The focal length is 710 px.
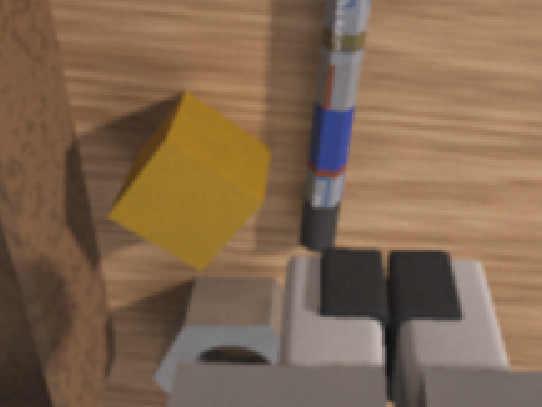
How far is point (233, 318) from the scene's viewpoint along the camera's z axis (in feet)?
0.612

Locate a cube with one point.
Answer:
[193, 183]

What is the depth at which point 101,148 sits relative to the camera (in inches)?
7.16

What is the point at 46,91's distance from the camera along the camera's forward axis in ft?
0.527

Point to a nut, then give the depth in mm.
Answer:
(223, 320), 186 mm

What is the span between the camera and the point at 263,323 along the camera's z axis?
0.184 m
